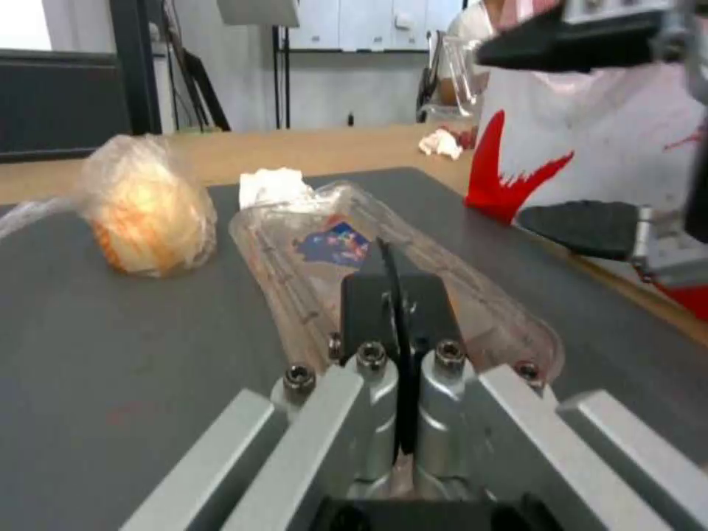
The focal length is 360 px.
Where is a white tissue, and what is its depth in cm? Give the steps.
Location: (441, 142)
Opposite edges: (421, 140), (459, 146)
Size in pixels = sqrt((459 - 421)^2 + (146 - 140)^2) = 38 px
True size ≈ 6.3 cm
Depth = focal length * true size / size in pixels = 360 * 6.3 / 38 = 59.7 cm
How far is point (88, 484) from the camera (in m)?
0.14
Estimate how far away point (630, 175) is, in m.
0.24
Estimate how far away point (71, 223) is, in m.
0.31
